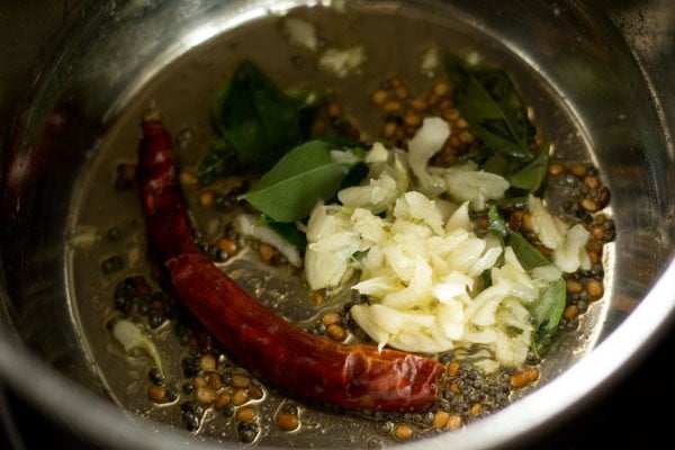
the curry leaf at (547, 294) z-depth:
0.32 m
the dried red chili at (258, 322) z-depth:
0.32 m
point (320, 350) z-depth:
0.31 m
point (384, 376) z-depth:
0.31 m
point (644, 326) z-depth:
0.28 m
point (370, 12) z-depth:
0.37 m
